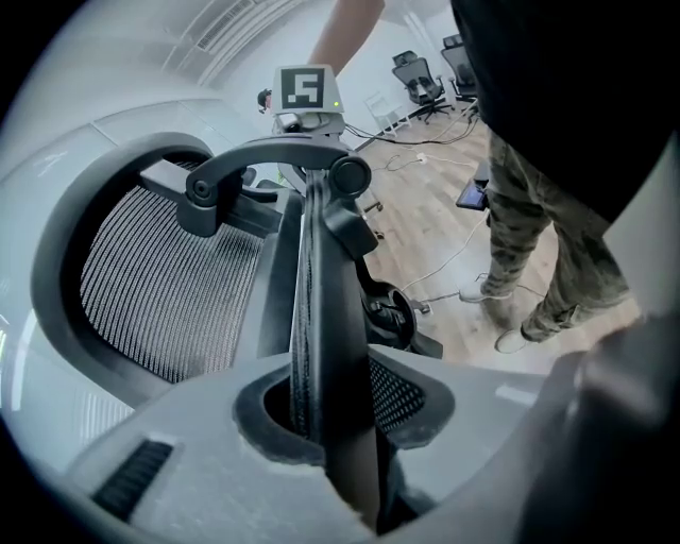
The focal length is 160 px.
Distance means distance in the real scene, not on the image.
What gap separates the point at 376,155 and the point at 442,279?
2.146 m

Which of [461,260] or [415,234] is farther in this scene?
[415,234]

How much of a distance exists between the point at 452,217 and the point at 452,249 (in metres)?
0.285

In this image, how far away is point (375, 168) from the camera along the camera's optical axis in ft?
6.345

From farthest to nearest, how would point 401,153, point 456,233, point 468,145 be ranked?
point 401,153 > point 468,145 > point 456,233

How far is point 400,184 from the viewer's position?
1.527 metres

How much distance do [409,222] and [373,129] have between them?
2.166m

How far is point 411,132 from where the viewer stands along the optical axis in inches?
73.06

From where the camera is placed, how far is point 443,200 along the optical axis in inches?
44.76

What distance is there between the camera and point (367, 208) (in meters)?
1.639

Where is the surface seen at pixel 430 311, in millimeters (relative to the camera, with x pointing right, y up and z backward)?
(561, -254, -894)

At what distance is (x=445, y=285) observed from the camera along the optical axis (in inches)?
35.39

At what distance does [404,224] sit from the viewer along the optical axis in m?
1.287

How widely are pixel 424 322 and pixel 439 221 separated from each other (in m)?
0.769

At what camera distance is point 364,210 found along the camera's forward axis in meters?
1.644

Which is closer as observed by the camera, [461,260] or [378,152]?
[461,260]

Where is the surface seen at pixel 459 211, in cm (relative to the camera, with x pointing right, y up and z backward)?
(91.0, 44.7, -101.4)

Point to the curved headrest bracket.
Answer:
(267, 156)
